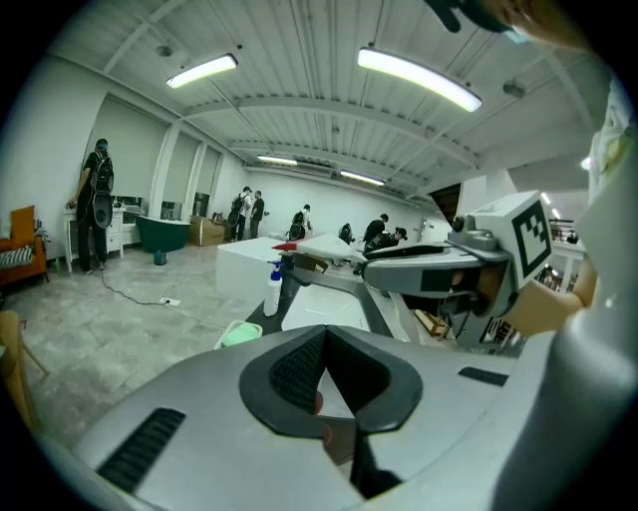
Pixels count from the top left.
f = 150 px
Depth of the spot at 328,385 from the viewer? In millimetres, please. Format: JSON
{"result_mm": 268}
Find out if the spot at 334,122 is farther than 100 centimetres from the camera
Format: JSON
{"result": true}
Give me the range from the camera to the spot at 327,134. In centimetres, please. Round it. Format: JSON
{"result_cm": 252}
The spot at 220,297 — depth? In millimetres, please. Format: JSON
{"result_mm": 1530}
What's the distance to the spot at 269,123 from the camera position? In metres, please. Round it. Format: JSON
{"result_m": 2.38}
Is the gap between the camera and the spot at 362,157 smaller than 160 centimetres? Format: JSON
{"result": false}
